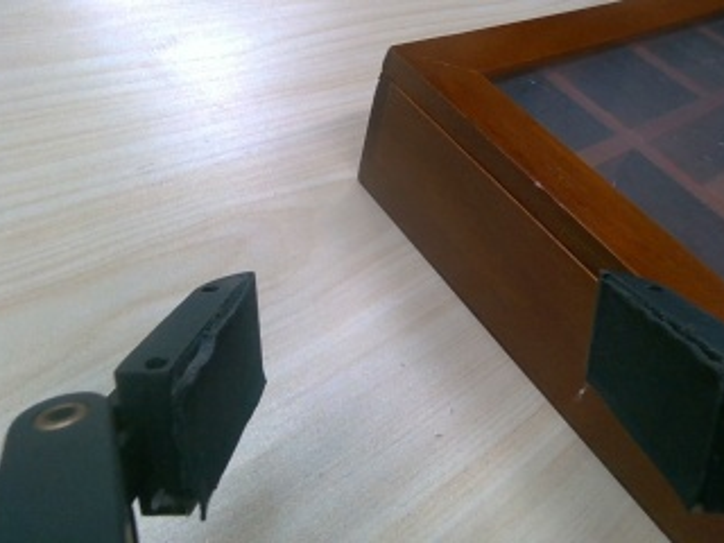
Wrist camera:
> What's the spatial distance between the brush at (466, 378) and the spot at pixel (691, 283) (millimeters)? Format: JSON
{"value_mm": null}
> Using depth, how far is the spot at pixel (96, 299) from the box at (532, 193) (millimeters)? Format: JSON
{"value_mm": 139}
